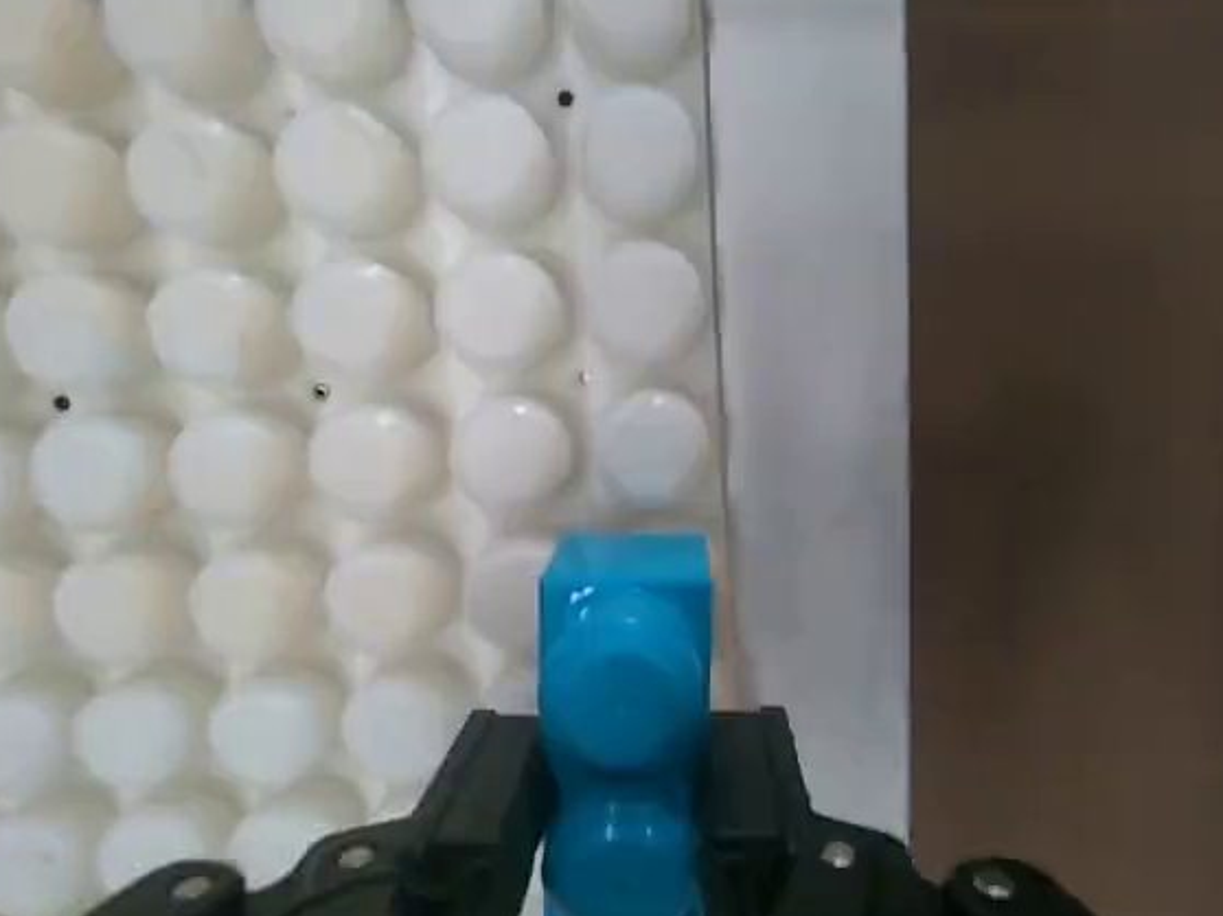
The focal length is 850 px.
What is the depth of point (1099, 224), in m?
0.206
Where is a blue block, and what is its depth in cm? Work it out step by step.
Position in the image: (623, 704)
Opposite edges: (549, 766), (698, 766)
Size in pixels = 698 - 549 = 149 px
Actual size ~ 2.2 cm
Distance = focal length * actual size / size in pixels = 850 * 2.2 / 149 = 12.6 cm
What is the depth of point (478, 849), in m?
0.097
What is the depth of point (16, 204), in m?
0.178
